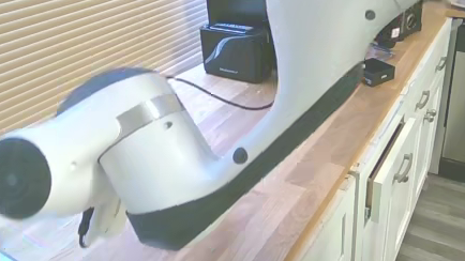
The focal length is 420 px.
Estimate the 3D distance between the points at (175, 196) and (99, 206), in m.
0.201
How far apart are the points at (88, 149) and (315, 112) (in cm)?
19.5
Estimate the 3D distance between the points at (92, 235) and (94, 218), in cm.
2.4
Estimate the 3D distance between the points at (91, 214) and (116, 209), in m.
0.047
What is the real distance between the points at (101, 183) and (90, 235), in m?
0.154
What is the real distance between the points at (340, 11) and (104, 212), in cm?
38.4
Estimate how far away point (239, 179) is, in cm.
35.6
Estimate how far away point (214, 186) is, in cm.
36.3
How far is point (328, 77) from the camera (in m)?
0.321
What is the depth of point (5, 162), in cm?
34.7
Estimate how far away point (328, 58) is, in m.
0.316
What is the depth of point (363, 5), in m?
0.302
